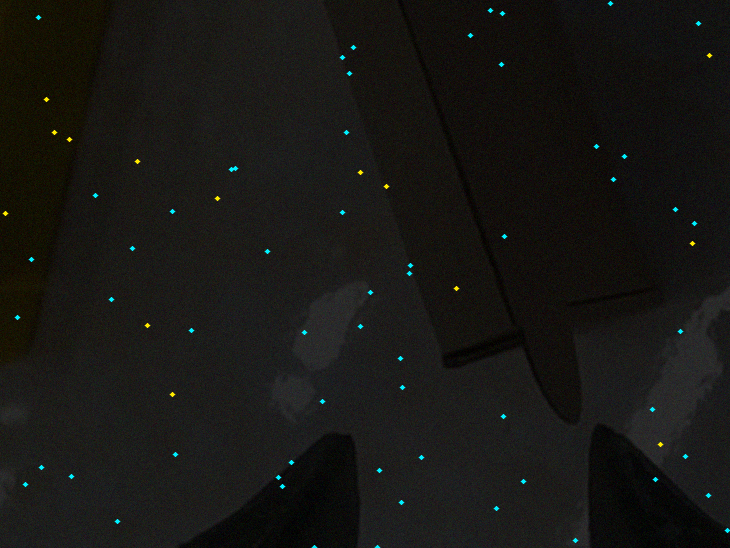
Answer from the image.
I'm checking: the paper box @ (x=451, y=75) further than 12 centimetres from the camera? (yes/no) Yes.
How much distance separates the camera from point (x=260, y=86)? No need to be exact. 32 centimetres.
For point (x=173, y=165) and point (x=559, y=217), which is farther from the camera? Point (x=173, y=165).
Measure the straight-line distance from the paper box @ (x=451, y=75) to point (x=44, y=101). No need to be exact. 19 centimetres.
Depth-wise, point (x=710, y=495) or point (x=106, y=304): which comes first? Point (x=710, y=495).
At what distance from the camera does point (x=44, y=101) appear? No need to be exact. 34 centimetres.
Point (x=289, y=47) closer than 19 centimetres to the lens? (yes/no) No.
